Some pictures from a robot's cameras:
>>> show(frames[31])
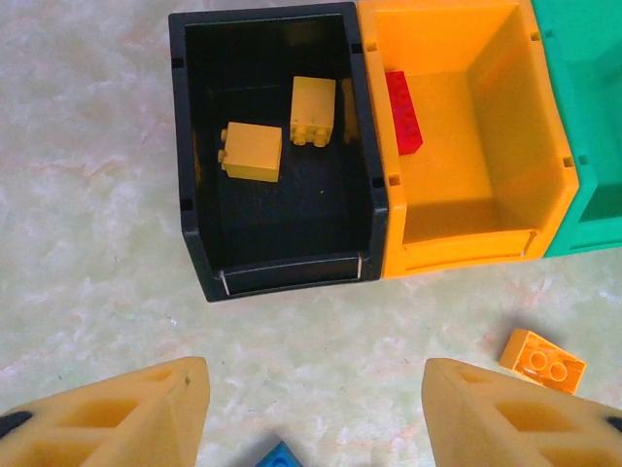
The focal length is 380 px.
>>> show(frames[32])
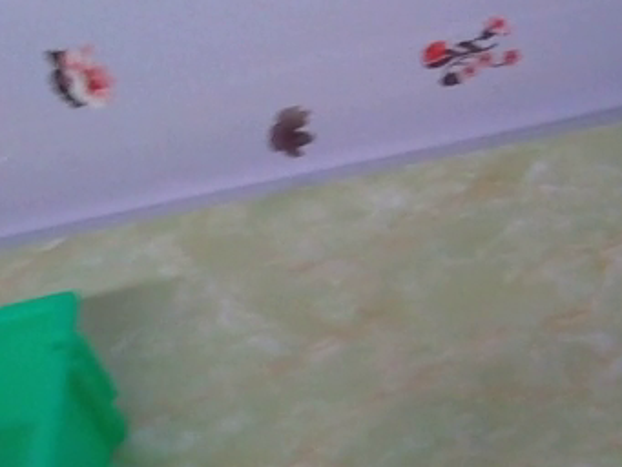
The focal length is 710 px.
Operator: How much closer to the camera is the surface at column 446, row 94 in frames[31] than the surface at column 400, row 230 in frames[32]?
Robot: 13.4 centimeters
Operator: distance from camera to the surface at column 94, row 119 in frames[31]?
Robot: 30.3 centimeters
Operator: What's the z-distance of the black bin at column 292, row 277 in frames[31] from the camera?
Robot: 25.7 centimeters
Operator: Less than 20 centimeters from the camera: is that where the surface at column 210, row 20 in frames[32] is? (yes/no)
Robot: no
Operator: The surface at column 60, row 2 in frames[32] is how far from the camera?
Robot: 44.4 centimeters
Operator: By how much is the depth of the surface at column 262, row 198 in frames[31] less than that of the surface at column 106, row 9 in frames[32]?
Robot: 15.2 centimeters
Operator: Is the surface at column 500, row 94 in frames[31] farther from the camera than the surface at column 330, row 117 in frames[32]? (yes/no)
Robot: no
